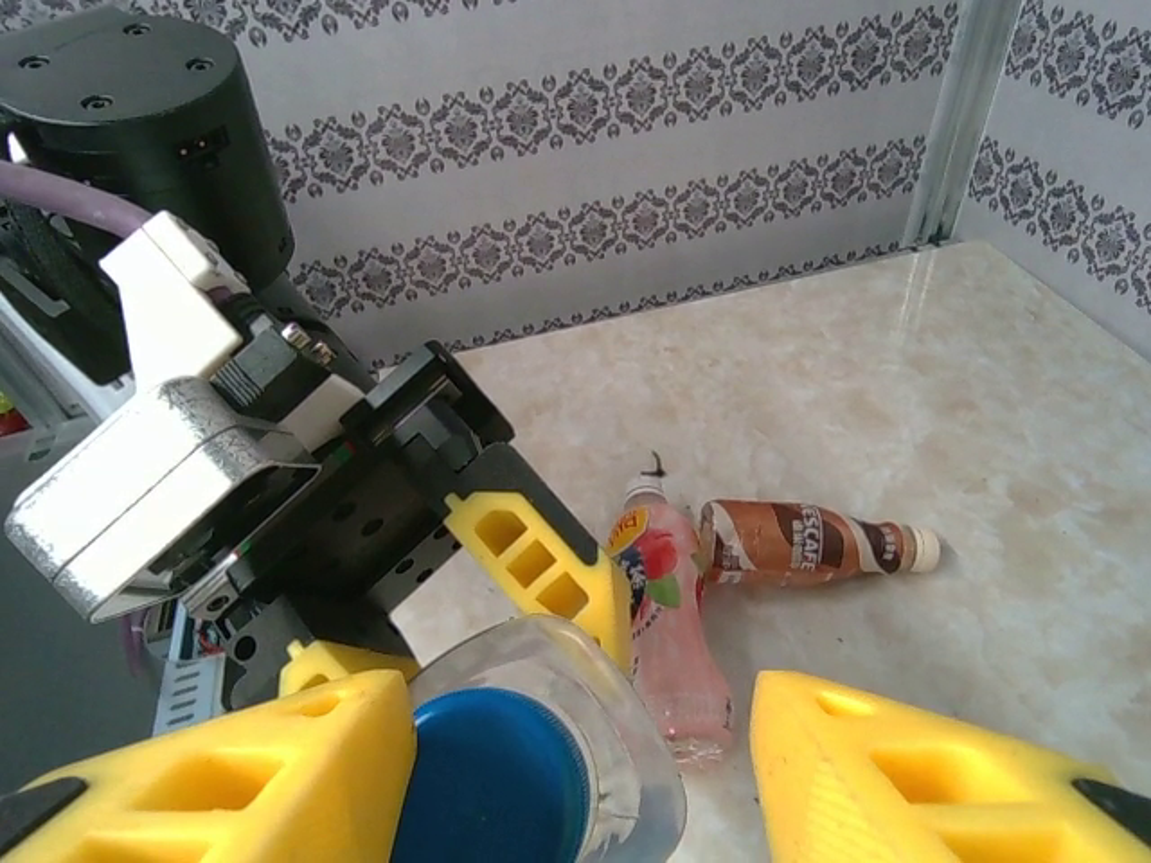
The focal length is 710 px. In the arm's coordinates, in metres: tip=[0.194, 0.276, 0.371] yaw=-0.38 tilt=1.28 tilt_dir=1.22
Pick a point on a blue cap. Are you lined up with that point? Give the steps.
Blue cap: pixel (486, 791)
Spot straight below the gripper: (588, 748)
Error right in the picture ≈ -0.015 m
Error up in the picture ≈ -0.006 m
Picture right, in the arm's axes = (cos(yaw), sin(yaw)) = (cos(-0.38), sin(-0.38)) = (0.929, -0.371)
Picture up, in the arm's axes = (-sin(yaw), cos(yaw)) = (0.371, 0.929)
Move = error right × picture right + error up × picture up = -0.015 × (0.929, -0.371) + (-0.006) × (0.371, 0.929) = (-0.016, 0.000) m
New position = tip + move = (0.194, 0.276) + (-0.016, 0.000) = (0.178, 0.276) m
Distance to move = √((-0.016)² + 0.000²) = 0.016 m
Lined up (within 0.02 m)? 0.016 < 0.02, so yes
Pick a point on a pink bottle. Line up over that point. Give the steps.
Pink bottle: pixel (675, 621)
Spot straight below the gripper: (588, 748)
Error right in the picture ≈ 0.034 m
Error up in the picture ≈ 0.196 m
Picture right, in the arm's axes = (cos(yaw), sin(yaw)) = (cos(-0.38), sin(-0.38)) = (0.929, -0.371)
Picture up, in the arm's axes = (-sin(yaw), cos(yaw)) = (0.371, 0.929)
Move = error right × picture right + error up × picture up = 0.034 × (0.929, -0.371) + 0.196 × (0.371, 0.929) = (0.104, 0.169) m
New position = tip + move = (0.194, 0.276) + (0.104, 0.169) = (0.298, 0.445) m
Distance to move = √(0.104² + 0.169²) = 0.198 m
Lined up already (within 0.02 m)? 0.198 ≥ 0.02, so no
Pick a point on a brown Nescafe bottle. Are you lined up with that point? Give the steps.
Brown Nescafe bottle: pixel (801, 543)
Spot straight below the gripper: (588, 748)
Error right in the picture ≈ 0.124 m
Error up in the picture ≈ 0.257 m
Picture right, in the arm's axes = (cos(yaw), sin(yaw)) = (cos(-0.38), sin(-0.38)) = (0.929, -0.371)
Picture up, in the arm's axes = (-sin(yaw), cos(yaw)) = (0.371, 0.929)
Move = error right × picture right + error up × picture up = 0.124 × (0.929, -0.371) + 0.257 × (0.371, 0.929) = (0.211, 0.193) m
New position = tip + move = (0.194, 0.276) + (0.211, 0.193) = (0.405, 0.469) m
Distance to move = √(0.211² + 0.193²) = 0.286 m
Lined up (within 0.02 m)? 0.286 ≥ 0.02, so no
